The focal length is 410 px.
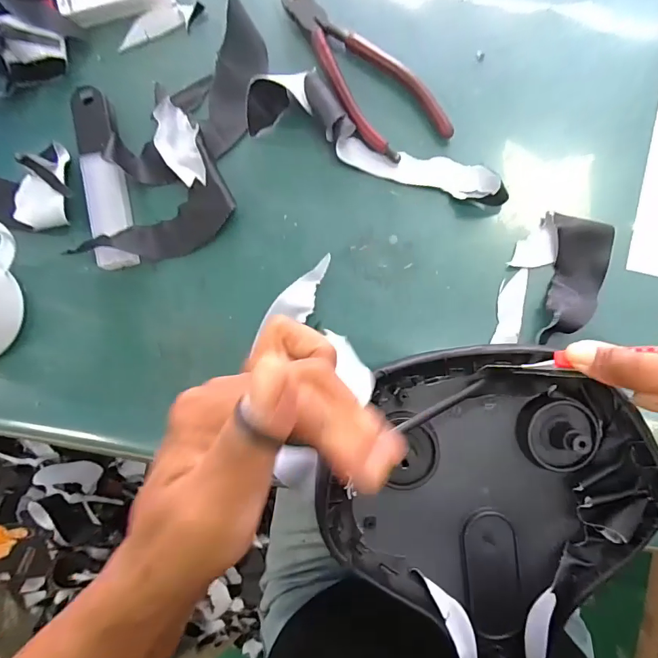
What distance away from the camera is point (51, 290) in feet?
1.071

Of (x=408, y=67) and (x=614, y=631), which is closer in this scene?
(x=408, y=67)

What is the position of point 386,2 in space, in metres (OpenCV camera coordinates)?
(0.046, -0.236, 0.325)

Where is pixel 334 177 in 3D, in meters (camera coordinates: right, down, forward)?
(0.007, -0.107, 0.311)

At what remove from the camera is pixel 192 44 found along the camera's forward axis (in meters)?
0.344

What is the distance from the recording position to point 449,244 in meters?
0.292

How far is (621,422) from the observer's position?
208 mm

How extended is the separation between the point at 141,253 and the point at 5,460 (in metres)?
0.596

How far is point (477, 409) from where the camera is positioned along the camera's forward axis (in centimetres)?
23.2

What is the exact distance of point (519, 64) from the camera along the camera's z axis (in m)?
0.307

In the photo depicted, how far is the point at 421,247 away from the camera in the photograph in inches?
11.61

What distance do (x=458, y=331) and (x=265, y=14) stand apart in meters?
0.272

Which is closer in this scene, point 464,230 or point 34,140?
point 464,230

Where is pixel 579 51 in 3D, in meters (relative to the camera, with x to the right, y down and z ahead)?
(0.183, -0.199, 0.302)

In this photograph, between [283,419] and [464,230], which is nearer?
[283,419]

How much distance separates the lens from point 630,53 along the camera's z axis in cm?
29.6

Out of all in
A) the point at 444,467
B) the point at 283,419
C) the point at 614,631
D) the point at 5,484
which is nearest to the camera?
the point at 283,419

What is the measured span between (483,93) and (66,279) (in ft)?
1.081

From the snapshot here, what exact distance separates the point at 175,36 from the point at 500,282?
30.2cm

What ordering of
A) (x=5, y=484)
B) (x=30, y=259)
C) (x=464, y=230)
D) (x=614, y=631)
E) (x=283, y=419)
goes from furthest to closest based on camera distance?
(x=614, y=631)
(x=5, y=484)
(x=30, y=259)
(x=464, y=230)
(x=283, y=419)

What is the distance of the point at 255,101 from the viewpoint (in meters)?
0.314

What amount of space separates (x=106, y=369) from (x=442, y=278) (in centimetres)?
25.1

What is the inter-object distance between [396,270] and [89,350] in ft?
0.756
